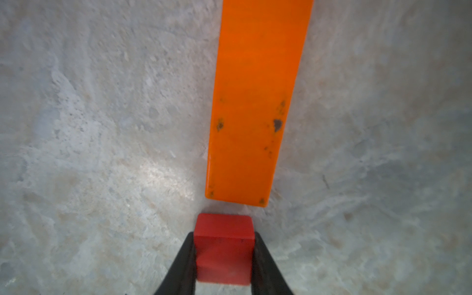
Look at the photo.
[request] How far from the tips of my gripper is the small red block near (223, 245)? Answer in a sentence.
[reply] That's about 1.6 centimetres.
